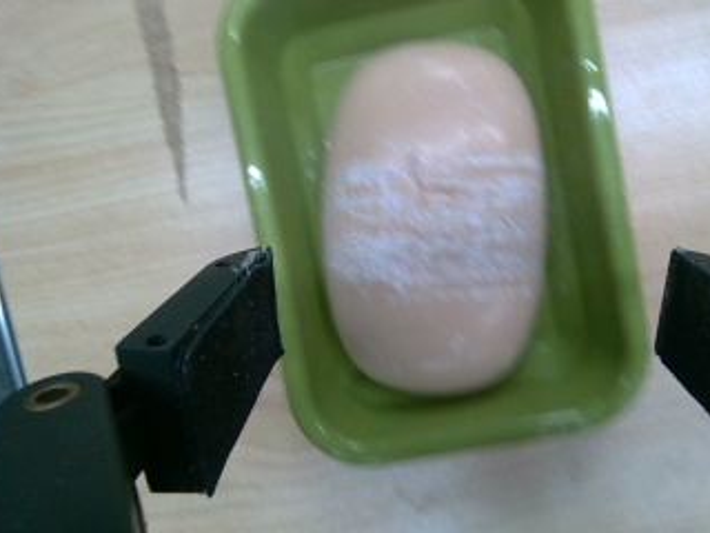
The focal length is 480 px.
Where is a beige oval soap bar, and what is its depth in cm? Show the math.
Location: (433, 216)
Opposite edges: (433, 43), (433, 394)
Size in the image = 394 − 43 = 351 px
Physical size ≈ 9.1 cm
Depth = focal length × physical size ÷ size in the image = 480 × 9.1 ÷ 351 = 12.4 cm
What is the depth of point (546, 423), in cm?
12.1
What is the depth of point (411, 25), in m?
0.14
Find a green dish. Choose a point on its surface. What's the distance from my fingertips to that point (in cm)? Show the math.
Where the fingertips would meet: at (463, 294), depth ≈ 11.2 cm
Green dish: at (296, 43), depth ≈ 13.9 cm
Ahead = object depth − fingertip depth = 13.9 − 11.2 = 2.7 cm
Right of the fingertips ≈ -4.6 cm
Down from the fingertips ≈ -7.1 cm
Distance = √(ahead² + right² + down²) = √(2.7² + (-4.6)² + (-7.1)²) = 8.9 cm
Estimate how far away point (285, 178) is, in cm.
13.4
